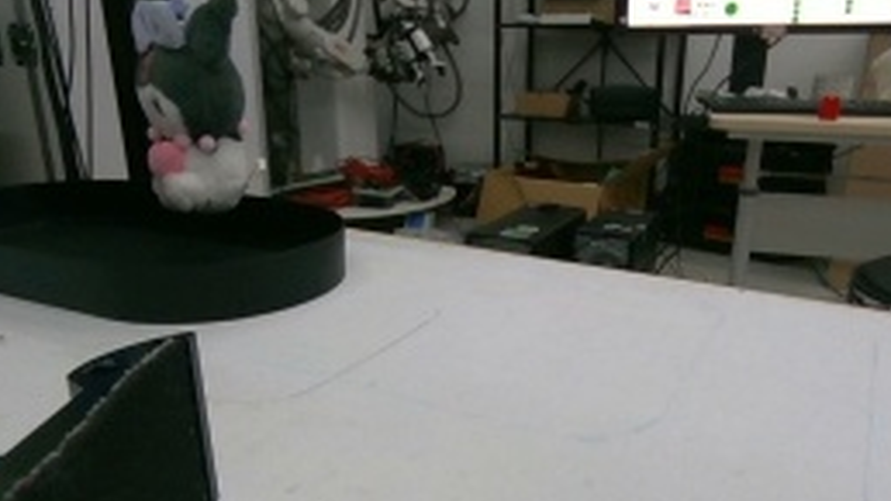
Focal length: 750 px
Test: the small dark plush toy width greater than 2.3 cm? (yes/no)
yes
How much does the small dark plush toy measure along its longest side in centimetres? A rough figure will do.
around 10 cm
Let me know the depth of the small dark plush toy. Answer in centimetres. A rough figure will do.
around 42 cm
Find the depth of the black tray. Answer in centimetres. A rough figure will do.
around 37 cm
